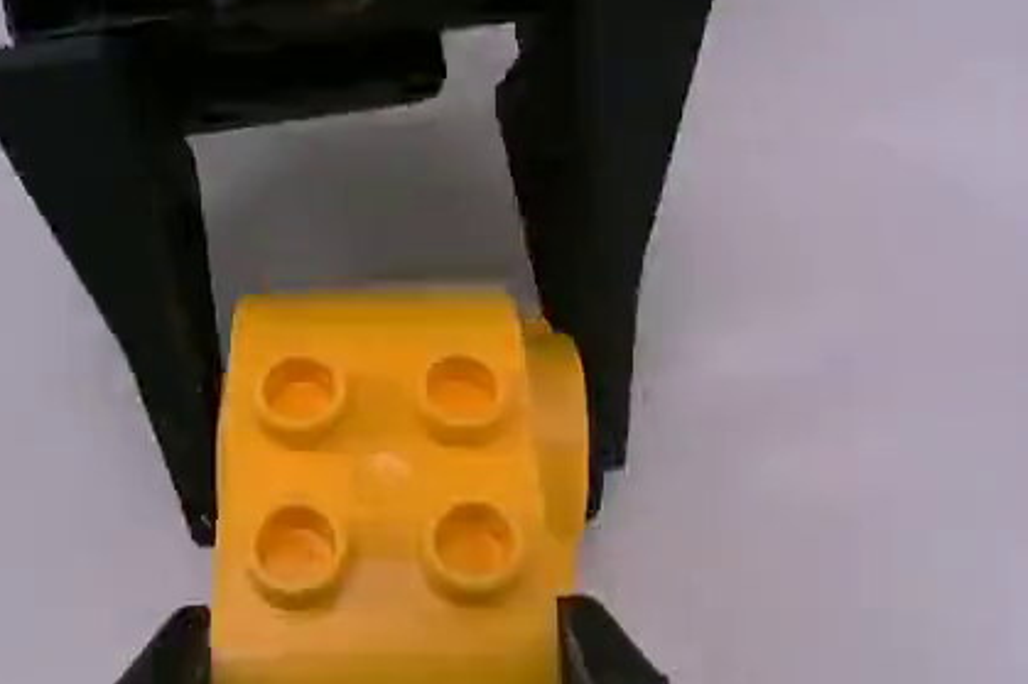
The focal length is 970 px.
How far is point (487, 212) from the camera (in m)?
0.207
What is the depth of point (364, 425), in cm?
9.8
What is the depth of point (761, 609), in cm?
15.7
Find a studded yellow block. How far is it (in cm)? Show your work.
Position in the image: (401, 430)
Endpoints: (216, 582), (559, 593)
Apparent size = sqrt((559 - 216)**2 + (593 - 582)**2) = 343 px
Physical size ~ 3.2 cm
Distance from the camera = focal length * physical size / apparent size = 970 * 3.2 / 343 = 9.0 cm
